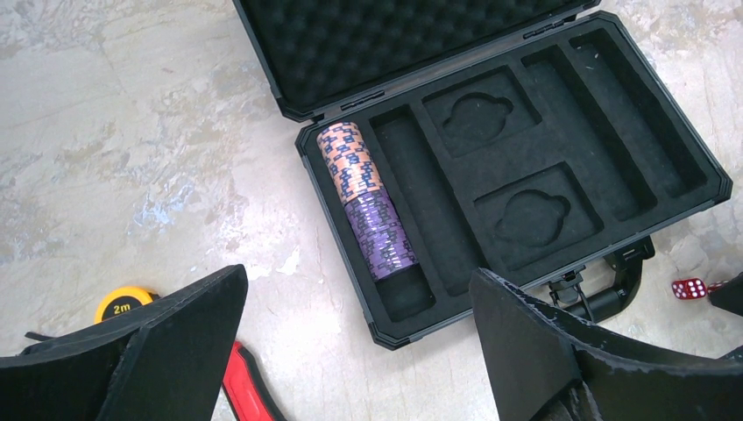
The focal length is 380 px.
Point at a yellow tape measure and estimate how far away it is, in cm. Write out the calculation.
Location: (130, 297)
Edges: (97, 309), (148, 290)
Size in the image = √((148 - 97)² + (309 - 290)²) = 54 px
Physical size ≈ 4.8 cm
Distance from the camera = focal length · physical size / size in the image = 380 · 4.8 / 54 = 33.8 cm
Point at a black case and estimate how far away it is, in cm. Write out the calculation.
Location: (542, 157)
Edges: (311, 179), (636, 45)
Size in the image = √((636 - 311)² + (179 - 45)²) = 352 px
Physical size ≈ 33.3 cm
Distance from the camera = focal length · physical size / size in the image = 380 · 33.3 / 352 = 35.9 cm
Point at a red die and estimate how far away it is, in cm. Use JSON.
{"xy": [689, 288], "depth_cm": 33.6}
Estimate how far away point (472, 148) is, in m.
0.347
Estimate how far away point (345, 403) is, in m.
0.338
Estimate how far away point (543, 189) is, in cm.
33.7
